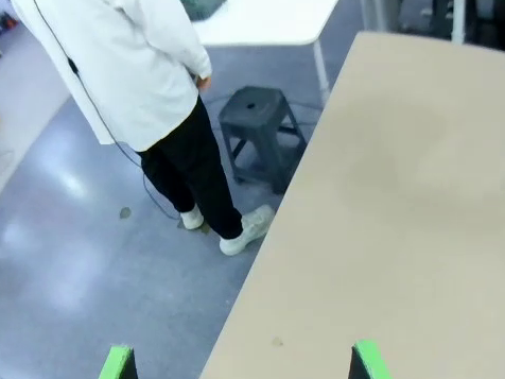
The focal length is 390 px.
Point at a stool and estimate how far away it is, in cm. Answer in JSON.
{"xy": [253, 116], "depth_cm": 162.8}
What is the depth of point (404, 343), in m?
0.568
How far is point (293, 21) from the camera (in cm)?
114.2
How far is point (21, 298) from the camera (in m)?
2.107
